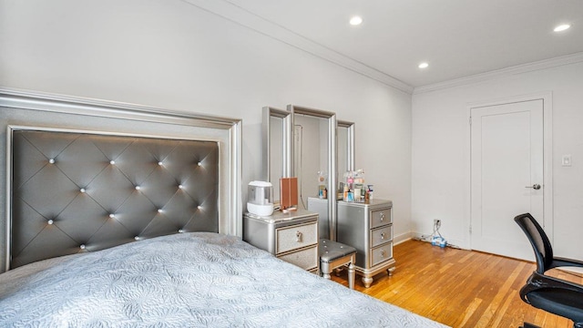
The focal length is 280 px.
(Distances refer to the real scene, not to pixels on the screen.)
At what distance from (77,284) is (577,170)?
469cm

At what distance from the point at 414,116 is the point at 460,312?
3.14m

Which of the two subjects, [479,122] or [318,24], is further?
[479,122]

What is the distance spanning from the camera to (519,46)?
302 cm

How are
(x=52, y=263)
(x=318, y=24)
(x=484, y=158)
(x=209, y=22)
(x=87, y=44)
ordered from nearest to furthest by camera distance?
(x=52, y=263) → (x=87, y=44) → (x=209, y=22) → (x=318, y=24) → (x=484, y=158)

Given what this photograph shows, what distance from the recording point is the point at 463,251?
395 cm

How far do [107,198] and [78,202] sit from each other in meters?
0.13

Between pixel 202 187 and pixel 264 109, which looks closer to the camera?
pixel 202 187

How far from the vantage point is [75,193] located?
4.78 ft

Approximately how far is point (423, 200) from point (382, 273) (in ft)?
6.18

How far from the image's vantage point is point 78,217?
1466 millimetres

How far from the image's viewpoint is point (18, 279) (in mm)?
1188

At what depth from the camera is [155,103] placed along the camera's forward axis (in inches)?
74.2

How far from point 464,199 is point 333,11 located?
10.9ft

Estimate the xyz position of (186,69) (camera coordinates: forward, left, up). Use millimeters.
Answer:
(2027, 766, 686)

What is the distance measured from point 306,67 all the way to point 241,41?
81cm

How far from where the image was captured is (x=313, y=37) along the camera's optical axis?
2799mm

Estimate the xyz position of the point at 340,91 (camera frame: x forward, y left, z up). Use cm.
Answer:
(331, -58, 86)

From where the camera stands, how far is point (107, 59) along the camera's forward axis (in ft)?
5.53

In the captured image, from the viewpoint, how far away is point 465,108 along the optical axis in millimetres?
4062

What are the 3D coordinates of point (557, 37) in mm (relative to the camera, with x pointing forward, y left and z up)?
(2809, -2686, 1272)

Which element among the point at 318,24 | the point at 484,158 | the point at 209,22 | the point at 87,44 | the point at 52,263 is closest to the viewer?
the point at 52,263

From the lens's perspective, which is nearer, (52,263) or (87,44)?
(52,263)
